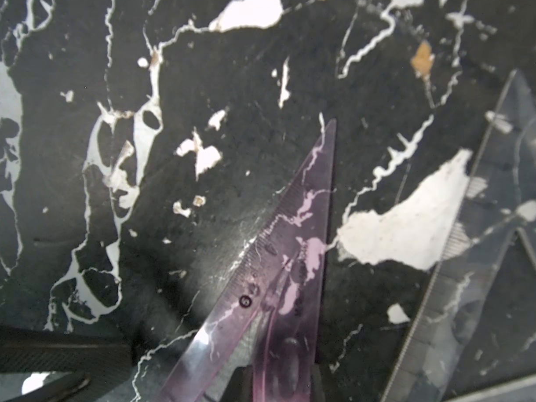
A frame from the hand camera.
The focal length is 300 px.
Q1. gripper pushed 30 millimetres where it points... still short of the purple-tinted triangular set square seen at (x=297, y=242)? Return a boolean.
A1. false

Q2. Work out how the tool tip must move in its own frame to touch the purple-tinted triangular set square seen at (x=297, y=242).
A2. right by 4 millimetres, up by 38 millimetres, forward by 17 millimetres

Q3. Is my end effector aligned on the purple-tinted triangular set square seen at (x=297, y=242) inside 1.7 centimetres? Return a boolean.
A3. false

